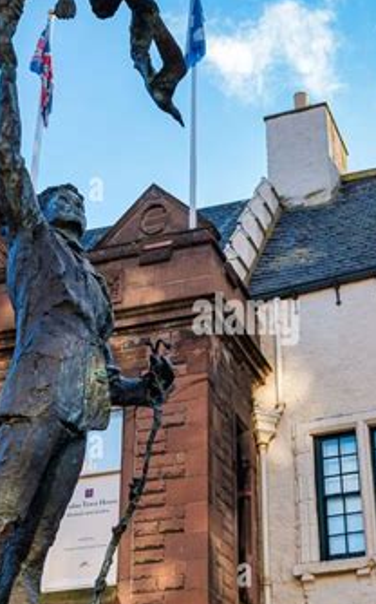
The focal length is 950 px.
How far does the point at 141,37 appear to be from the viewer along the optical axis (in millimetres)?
6206

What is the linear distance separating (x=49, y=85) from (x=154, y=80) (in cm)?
1251

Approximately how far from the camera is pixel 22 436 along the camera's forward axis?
5.20 m

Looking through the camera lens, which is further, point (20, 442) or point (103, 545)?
point (103, 545)

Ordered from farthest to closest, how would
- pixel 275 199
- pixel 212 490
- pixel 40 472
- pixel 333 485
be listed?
pixel 275 199 → pixel 333 485 → pixel 212 490 → pixel 40 472

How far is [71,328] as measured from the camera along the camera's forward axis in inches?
221

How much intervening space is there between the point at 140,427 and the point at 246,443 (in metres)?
2.09

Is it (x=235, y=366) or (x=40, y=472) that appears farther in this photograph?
(x=235, y=366)

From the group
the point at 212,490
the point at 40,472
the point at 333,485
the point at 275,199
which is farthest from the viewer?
the point at 275,199

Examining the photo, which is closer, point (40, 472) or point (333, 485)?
point (40, 472)

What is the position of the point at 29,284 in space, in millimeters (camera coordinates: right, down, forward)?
(-941, -98, 5767)

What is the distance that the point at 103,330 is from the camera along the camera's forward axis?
6069mm

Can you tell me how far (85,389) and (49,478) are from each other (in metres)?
0.57

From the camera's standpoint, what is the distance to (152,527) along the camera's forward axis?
12.1 meters

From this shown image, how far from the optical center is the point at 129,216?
16.1 meters

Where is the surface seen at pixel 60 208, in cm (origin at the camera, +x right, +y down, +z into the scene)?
(-82, -60, 627)

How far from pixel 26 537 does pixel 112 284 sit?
30.6 ft

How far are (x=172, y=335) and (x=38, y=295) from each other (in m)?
7.88

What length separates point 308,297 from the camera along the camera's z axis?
52.6ft

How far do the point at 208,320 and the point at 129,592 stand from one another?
399 centimetres

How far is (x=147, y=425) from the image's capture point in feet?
43.5

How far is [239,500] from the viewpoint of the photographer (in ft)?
44.5

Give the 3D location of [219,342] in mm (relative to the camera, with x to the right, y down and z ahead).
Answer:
(462, 594, 13770)
